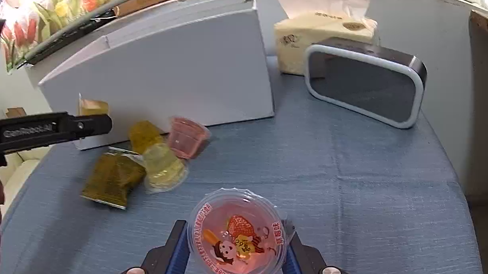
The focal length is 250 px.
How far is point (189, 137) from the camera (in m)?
0.242
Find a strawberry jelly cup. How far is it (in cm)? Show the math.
Location: (236, 236)
Opposite edges: (195, 257), (280, 217)
Apparent span = sqrt((280 - 195)^2 + (257 - 217)^2) = 94 px
Real span ≈ 4.2 cm
Distance from the camera = focal length * real span / apparent span = 250 * 4.2 / 94 = 11.2 cm
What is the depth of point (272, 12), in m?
0.427
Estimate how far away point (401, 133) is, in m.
0.207
